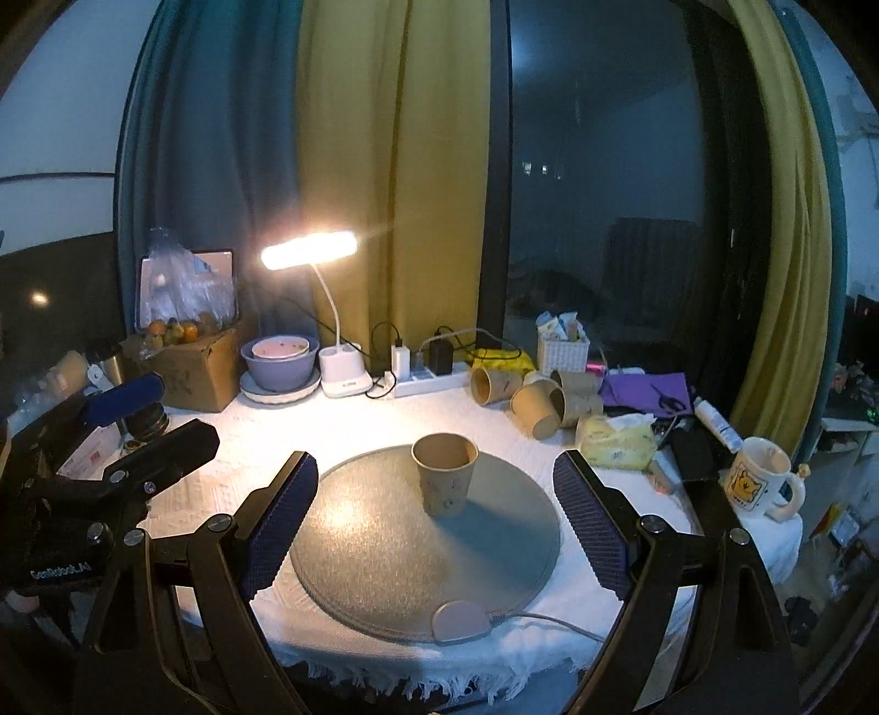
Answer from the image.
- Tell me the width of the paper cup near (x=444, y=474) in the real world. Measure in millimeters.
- 61 mm
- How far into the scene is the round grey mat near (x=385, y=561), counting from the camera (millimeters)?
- 308 mm
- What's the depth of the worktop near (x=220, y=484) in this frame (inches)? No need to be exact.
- 15 in
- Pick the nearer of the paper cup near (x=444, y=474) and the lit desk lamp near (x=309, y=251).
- the paper cup
